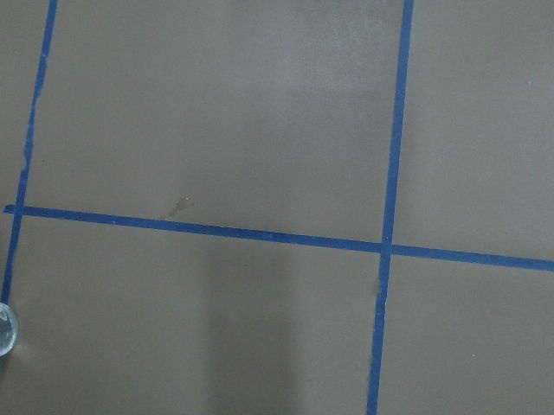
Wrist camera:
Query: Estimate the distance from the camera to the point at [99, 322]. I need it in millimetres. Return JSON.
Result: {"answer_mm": 424}
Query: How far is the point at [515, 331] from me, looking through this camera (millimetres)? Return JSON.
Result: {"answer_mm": 386}
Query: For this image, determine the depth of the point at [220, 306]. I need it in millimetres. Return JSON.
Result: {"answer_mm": 414}
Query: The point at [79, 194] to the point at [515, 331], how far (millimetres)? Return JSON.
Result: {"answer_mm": 470}
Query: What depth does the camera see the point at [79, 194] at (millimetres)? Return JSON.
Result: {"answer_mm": 438}
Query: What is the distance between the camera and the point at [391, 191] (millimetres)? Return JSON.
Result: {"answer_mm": 408}
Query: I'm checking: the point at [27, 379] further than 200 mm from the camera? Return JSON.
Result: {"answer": true}
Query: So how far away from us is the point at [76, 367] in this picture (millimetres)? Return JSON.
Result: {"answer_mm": 422}
